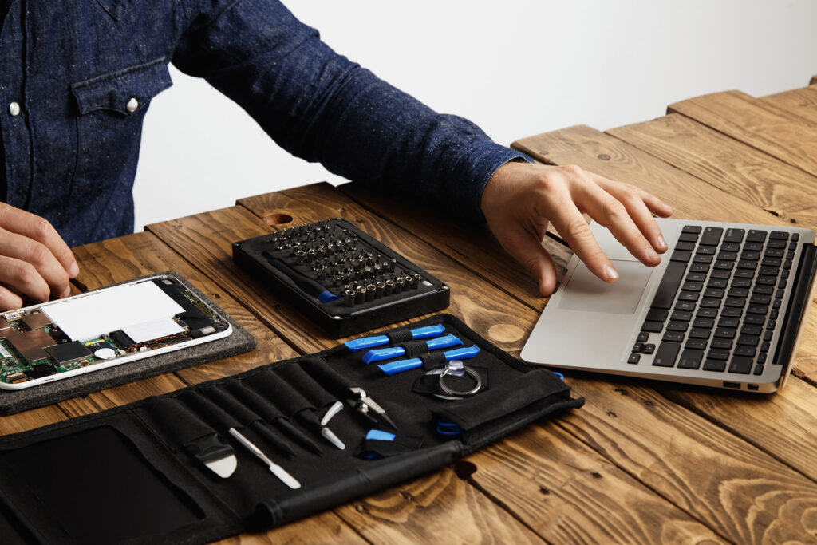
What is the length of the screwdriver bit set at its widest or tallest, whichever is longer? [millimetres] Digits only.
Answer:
179
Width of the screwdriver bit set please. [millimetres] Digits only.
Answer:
87
